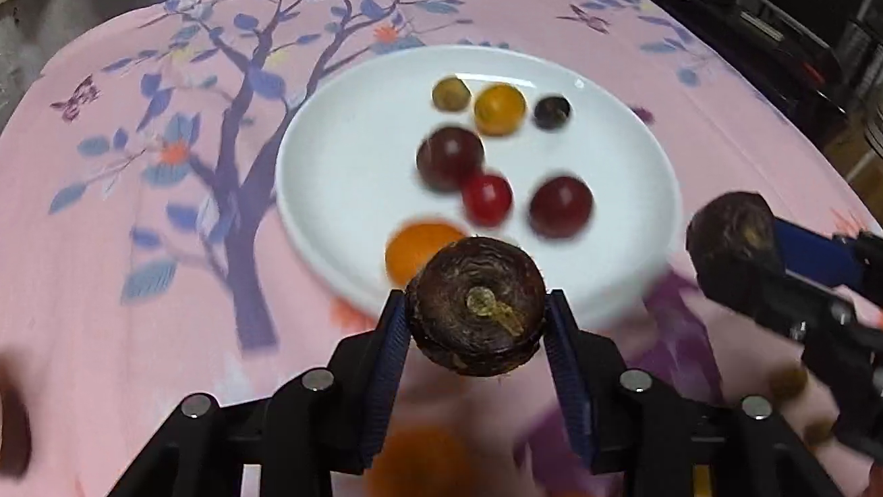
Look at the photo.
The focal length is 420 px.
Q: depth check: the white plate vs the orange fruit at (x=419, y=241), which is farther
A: My answer is the white plate.
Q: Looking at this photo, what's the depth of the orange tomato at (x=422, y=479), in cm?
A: Its depth is about 13.2 centimeters.
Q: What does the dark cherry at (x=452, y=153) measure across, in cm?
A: Just about 4.1 centimeters.
